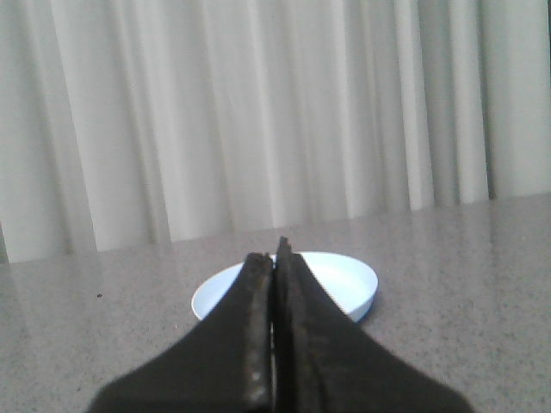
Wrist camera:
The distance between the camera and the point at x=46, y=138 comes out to 71.5 centimeters.
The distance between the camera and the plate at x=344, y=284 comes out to 44.9 centimeters.
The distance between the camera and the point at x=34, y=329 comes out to 45.5 centimeters.
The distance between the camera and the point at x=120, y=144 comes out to 71.1 centimeters.
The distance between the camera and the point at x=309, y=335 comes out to 7.6 centimeters.
